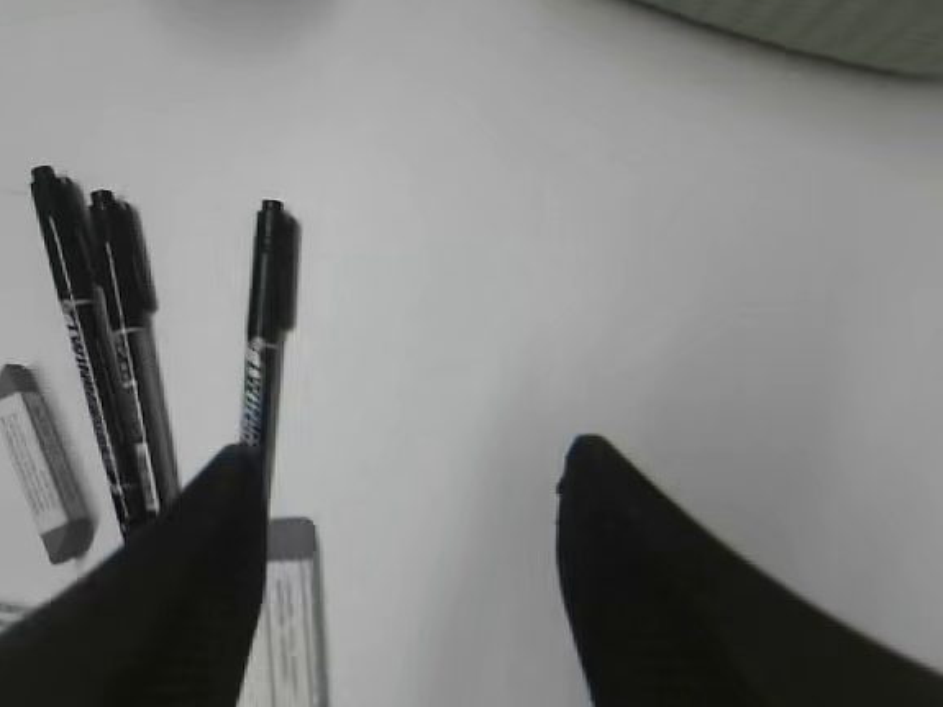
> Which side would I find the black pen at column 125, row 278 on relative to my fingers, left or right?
Left
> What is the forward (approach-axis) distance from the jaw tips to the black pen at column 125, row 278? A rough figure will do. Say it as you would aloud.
Six inches
